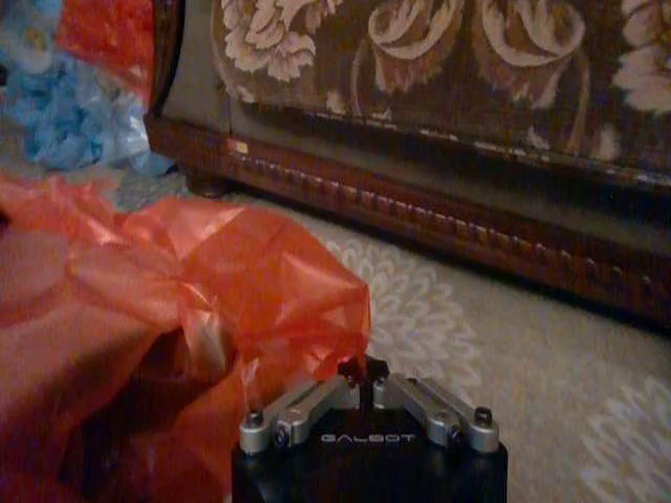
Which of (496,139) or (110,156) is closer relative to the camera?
(496,139)

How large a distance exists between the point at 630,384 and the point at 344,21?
0.676 m

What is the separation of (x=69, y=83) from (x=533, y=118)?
1.185 meters

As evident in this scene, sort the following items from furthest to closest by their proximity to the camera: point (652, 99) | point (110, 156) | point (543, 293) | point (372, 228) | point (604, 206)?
1. point (110, 156)
2. point (372, 228)
3. point (543, 293)
4. point (604, 206)
5. point (652, 99)

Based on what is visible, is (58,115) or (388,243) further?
(58,115)

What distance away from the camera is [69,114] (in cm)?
101.3

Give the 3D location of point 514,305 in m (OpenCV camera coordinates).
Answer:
(0.367, 0.076, 0.712)

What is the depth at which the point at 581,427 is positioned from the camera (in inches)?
21.26

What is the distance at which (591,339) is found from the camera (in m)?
0.659

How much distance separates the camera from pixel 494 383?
1.934ft

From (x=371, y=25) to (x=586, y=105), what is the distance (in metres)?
0.307

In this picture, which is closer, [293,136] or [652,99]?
[652,99]

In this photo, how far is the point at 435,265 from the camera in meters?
0.788

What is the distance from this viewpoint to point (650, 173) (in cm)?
43.8

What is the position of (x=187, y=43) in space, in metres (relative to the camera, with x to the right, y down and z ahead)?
(-0.332, -0.350, 0.741)

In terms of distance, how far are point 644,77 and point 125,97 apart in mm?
1126

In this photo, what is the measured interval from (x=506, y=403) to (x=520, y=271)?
7.50 inches

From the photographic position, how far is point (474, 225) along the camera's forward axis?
652 mm

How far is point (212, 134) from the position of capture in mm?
818

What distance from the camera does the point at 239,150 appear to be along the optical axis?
80.1cm

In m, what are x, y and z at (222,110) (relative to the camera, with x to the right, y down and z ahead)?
(-0.268, -0.253, 0.783)

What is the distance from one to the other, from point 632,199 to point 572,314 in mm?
225

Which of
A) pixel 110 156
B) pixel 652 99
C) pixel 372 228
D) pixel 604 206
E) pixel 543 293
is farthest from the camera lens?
pixel 110 156
